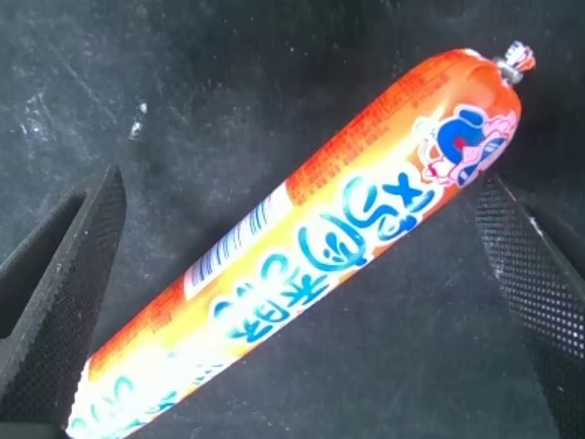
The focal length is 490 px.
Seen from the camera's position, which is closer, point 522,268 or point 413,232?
point 522,268

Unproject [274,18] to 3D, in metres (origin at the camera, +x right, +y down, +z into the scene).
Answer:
(-0.004, -0.045, 0.109)

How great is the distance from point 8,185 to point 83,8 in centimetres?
5.8

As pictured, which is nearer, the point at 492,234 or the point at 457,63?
the point at 457,63

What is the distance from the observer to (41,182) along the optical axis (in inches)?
5.29

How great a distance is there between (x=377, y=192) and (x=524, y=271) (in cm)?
3.6

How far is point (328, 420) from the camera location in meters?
0.176

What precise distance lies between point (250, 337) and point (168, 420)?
3.30 inches

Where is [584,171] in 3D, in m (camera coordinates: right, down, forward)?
(0.071, -0.012, 0.123)

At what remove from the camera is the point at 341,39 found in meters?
0.110

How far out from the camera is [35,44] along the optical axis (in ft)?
0.377

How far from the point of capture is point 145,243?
0.469 ft

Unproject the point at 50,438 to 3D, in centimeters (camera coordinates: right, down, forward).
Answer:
(-3.2, 2.9, 6.2)

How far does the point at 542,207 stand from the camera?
109 millimetres

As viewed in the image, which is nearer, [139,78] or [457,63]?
[457,63]

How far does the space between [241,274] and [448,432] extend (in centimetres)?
10.8

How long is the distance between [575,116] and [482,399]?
9.7 cm

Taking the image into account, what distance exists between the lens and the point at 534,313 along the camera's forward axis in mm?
102

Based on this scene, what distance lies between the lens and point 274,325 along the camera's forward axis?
123 mm

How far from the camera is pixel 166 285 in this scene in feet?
0.493

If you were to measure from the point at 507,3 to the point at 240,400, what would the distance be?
14.6 centimetres
